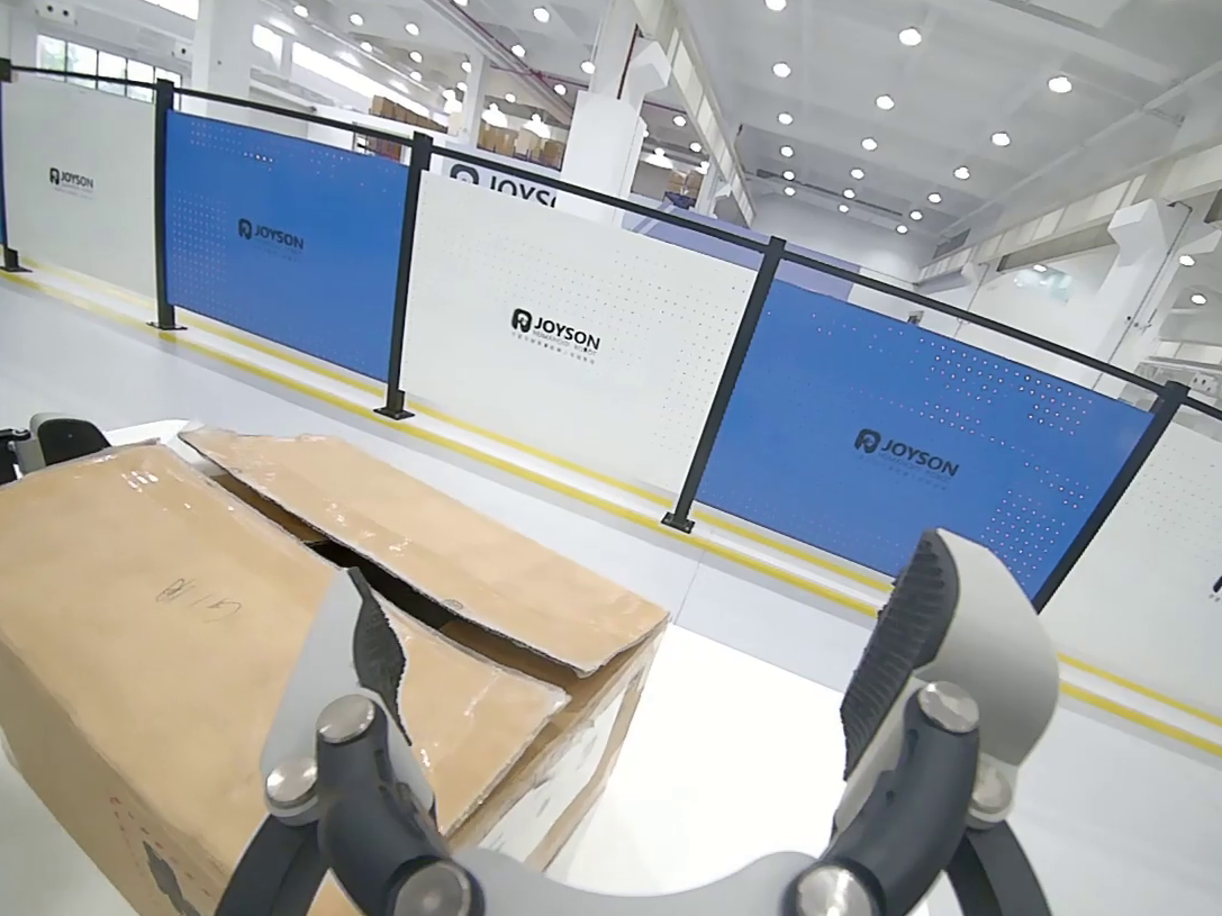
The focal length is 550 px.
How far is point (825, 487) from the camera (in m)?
2.22
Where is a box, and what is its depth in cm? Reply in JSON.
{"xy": [135, 600], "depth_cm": 23.4}
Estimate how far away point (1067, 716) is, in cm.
190.2
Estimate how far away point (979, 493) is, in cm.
206.1
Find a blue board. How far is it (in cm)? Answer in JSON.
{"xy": [284, 234], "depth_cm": 232.1}
